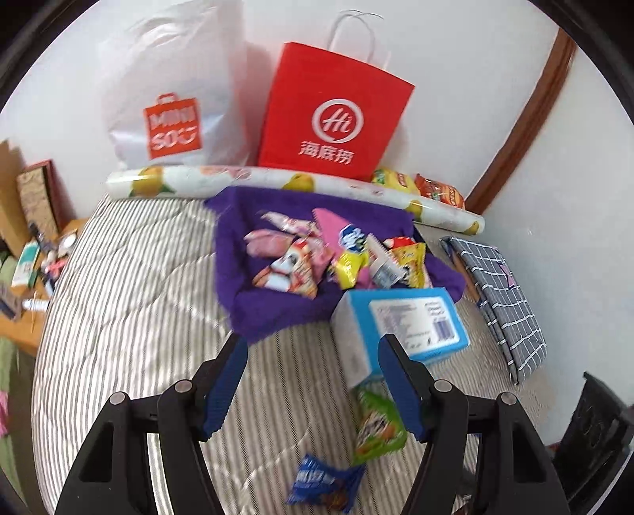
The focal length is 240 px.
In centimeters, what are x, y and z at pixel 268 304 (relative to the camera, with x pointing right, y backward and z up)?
(-4.3, -23.5, -2.8)

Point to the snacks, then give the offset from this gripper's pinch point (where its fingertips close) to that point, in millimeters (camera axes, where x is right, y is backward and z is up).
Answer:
[329, 258], offset (19, -147, 55)

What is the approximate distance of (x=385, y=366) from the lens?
0.104m

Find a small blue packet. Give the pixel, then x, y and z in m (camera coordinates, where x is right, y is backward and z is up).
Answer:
[321,483], at (0.008, -0.151, -0.177)

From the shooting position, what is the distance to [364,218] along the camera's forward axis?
43.0 cm

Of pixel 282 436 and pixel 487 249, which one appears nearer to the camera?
pixel 282 436

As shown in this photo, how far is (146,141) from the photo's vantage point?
0.268m

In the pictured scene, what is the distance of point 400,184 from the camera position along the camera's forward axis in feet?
1.678

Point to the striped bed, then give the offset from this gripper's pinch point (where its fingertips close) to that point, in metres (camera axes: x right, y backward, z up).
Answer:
(131, 301), offset (-0.207, -0.090, 0.005)

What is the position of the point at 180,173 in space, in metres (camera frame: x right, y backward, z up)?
(-0.200, -0.306, 0.155)

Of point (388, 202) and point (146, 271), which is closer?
point (146, 271)

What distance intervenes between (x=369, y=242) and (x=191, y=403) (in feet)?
0.883

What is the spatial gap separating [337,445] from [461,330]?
7.79 inches

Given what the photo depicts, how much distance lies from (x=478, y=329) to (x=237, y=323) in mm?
393

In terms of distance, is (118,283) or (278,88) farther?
(278,88)

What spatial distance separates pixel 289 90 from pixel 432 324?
1.246 ft

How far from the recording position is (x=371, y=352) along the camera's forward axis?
8.16 inches

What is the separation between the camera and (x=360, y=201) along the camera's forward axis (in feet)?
1.377

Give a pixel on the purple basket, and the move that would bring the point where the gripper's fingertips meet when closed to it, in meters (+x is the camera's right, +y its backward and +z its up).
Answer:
[277, 309], offset (-0.034, -0.109, 0.001)

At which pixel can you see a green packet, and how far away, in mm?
(377, 428), 176 mm

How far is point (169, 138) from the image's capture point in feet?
0.913

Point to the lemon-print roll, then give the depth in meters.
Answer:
(277, 182), 0.362 meters

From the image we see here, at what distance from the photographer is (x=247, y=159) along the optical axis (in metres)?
0.400
